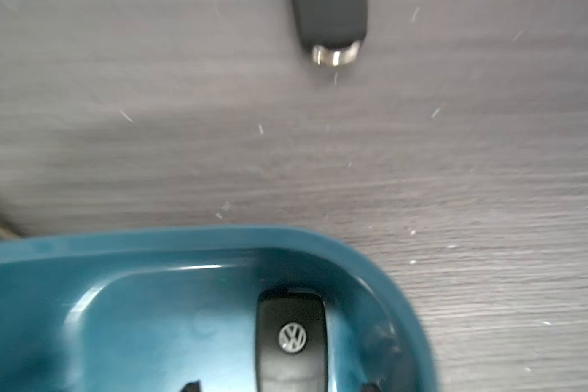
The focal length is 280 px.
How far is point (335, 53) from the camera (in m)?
0.139
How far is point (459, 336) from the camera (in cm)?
15.1
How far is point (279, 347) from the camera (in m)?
0.122
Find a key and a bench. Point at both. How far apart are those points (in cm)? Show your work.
Key: at (291, 351), depth ≈ 12.2 cm
Bench: at (510, 155), depth ≈ 14.8 cm
Offset across the image ≈ 14.3 cm
Depth offset = 14.8 − 12.2 = 2.6 cm
Distance = √(offset across the image² + depth offset²) = √(14.3² + 2.6²) = 14.5 cm
